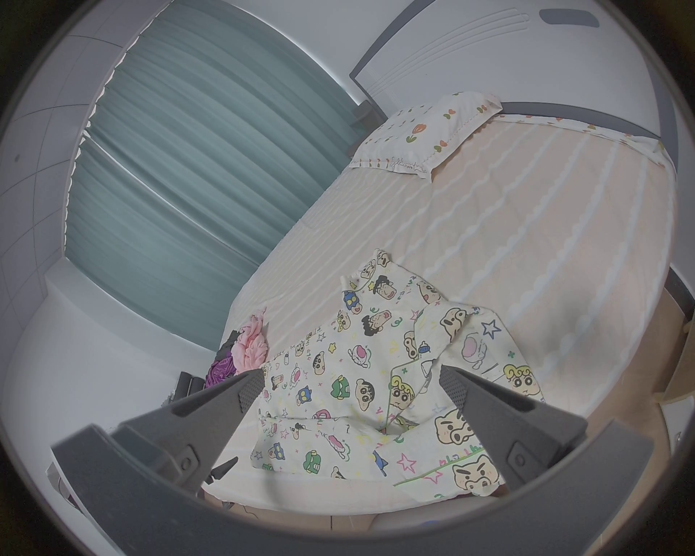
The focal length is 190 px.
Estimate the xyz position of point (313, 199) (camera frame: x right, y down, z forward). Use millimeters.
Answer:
(-290, -685, 1550)

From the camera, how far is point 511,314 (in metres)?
0.192

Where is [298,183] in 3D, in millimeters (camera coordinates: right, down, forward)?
(-400, -792, 1446)

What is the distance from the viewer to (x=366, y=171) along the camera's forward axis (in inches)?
32.18

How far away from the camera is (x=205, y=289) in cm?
170.4

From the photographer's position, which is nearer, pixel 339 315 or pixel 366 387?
pixel 366 387

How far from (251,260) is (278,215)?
20.60 inches

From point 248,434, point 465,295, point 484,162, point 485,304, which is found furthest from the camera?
point 248,434

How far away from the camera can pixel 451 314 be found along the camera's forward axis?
231 millimetres

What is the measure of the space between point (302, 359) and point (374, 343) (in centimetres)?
21.6

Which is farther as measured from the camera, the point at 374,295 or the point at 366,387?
the point at 374,295

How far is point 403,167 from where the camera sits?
540 mm

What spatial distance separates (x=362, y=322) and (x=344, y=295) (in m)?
0.079

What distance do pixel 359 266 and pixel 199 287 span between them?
6.551 feet

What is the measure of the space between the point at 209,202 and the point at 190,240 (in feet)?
1.378

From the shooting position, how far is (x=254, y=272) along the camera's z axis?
5.796 feet

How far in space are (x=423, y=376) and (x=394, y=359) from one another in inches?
2.21

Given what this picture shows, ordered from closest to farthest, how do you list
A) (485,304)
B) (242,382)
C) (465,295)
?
(242,382)
(485,304)
(465,295)

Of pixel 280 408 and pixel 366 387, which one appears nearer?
pixel 366 387

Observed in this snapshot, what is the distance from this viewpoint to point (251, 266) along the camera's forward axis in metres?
1.725

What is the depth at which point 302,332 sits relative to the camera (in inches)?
19.90

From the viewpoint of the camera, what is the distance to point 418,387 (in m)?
0.230

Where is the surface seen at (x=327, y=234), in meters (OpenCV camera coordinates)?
(-0.080, -0.179, 0.754)
